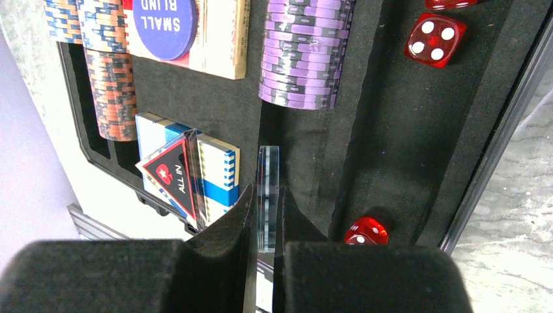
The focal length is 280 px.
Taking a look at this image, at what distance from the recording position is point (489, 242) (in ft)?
0.569

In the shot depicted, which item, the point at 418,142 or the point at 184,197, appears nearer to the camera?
the point at 418,142

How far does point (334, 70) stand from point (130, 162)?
0.734 feet

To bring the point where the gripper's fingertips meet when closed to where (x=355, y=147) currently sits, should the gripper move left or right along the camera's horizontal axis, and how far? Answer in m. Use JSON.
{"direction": "right", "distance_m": 0.043}

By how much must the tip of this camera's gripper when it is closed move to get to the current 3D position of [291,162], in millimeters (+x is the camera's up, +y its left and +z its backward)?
(14, -12, -32)

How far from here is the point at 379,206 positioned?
161 mm

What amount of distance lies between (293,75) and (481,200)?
0.138 metres

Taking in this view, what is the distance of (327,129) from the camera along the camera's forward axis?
0.159 meters

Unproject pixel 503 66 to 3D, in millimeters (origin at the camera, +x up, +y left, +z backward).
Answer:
(30, -76, -96)

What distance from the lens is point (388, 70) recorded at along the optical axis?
13.2 centimetres

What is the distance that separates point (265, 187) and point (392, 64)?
0.272 feet

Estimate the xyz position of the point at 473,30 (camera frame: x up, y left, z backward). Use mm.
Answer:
(51, -78, -113)

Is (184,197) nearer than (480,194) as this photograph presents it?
No

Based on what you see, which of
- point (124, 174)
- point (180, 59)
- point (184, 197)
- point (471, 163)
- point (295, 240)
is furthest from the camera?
point (124, 174)

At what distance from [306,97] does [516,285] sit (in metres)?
0.180

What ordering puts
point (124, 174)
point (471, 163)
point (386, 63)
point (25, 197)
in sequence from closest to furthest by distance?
1. point (471, 163)
2. point (386, 63)
3. point (124, 174)
4. point (25, 197)

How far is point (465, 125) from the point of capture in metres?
0.108

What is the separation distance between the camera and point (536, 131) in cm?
14.1

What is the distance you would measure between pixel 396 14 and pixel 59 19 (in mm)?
236

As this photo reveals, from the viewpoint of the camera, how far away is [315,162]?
0.171 m

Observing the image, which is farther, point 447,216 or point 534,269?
point 534,269

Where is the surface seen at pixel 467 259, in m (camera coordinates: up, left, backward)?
(-0.069, -0.123, -0.185)

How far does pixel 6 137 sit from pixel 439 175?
696 millimetres

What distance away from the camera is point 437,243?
12.8 cm

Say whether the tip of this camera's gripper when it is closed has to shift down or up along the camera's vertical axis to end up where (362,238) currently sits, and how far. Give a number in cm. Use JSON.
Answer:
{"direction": "down", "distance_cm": 2.7}

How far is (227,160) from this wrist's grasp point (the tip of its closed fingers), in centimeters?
3.5

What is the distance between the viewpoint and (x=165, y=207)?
24.1 cm
